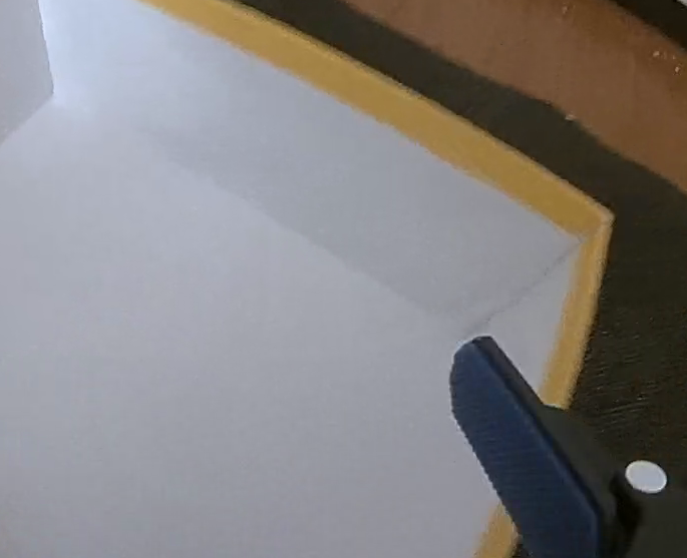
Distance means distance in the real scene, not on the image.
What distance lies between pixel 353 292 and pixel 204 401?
0.265 feet

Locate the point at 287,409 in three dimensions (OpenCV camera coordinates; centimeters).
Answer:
(-2.1, 5.3, 24.5)

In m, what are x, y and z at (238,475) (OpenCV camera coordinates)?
(-0.038, 0.077, 0.229)

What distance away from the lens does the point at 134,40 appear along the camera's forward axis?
215 mm

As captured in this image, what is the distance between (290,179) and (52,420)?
0.442 feet

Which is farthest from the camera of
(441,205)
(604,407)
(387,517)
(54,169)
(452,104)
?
(452,104)

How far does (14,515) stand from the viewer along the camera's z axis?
0.196 meters

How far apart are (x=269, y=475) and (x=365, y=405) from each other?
49mm

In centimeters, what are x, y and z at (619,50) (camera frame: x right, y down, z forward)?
(65.6, -48.0, 124.2)

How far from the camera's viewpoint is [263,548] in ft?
0.721

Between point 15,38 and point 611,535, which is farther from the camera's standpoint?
point 15,38

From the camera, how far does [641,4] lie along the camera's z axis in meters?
1.292

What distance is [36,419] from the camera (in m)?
0.214

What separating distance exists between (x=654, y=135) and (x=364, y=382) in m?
1.139

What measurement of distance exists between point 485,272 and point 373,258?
0.171 ft

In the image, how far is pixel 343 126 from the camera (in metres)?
0.208

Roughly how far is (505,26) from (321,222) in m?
1.078

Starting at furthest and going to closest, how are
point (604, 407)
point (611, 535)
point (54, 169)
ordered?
point (604, 407)
point (54, 169)
point (611, 535)

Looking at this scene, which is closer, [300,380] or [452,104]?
[300,380]

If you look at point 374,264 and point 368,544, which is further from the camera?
point 374,264

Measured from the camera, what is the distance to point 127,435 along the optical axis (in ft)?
0.731

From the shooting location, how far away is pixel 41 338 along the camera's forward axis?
22.7 centimetres

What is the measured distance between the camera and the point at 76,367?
22.7cm
